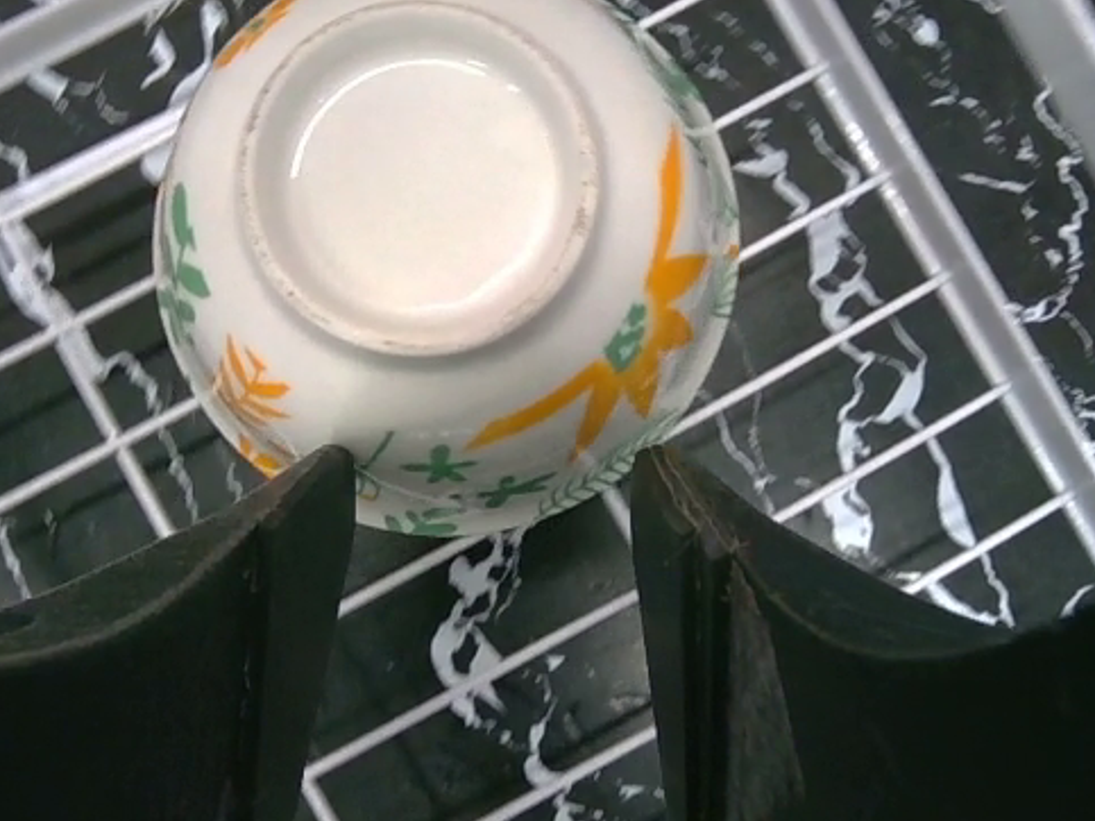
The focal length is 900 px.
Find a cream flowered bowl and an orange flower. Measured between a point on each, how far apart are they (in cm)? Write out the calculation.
Cream flowered bowl: pixel (445, 205), depth ≈ 13.2 cm
Orange flower: pixel (654, 329), depth ≈ 14.2 cm
Offset across the image ≈ 3.7 cm
Depth offset = 14.2 - 13.2 = 1.0 cm
Total distance = √(offset across the image² + depth offset²) = √(3.7² + 1.0²) = 3.8 cm
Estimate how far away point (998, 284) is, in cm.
23.5
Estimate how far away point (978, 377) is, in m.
0.23
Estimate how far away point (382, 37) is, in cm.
13.2
